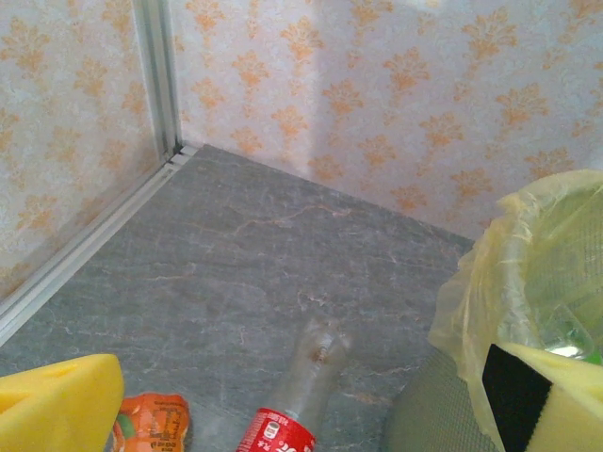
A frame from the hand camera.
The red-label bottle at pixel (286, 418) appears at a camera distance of 33 cm.
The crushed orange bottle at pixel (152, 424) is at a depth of 31 cm.
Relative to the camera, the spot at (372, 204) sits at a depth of 62 cm.
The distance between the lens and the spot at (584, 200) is 24 cm.
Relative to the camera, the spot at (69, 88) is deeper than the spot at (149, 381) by 6 cm.
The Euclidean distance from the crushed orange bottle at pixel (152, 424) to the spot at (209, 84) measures 48 cm.
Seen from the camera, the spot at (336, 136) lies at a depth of 56 cm.
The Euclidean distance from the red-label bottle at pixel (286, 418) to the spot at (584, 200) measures 28 cm.
